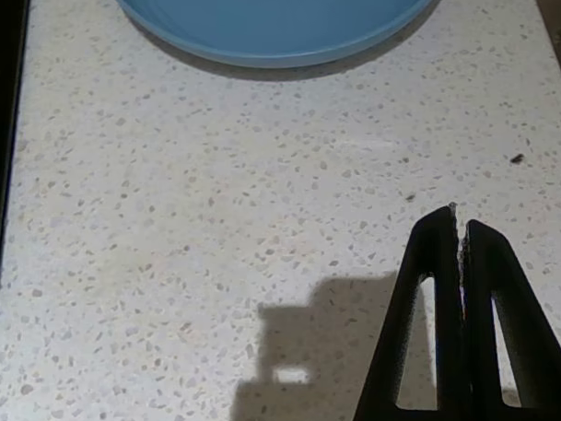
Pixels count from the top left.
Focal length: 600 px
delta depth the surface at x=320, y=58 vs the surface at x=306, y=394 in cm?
6 centimetres.

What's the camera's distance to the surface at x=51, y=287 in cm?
28 centimetres.

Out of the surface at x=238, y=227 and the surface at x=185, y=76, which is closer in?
The surface at x=238, y=227.

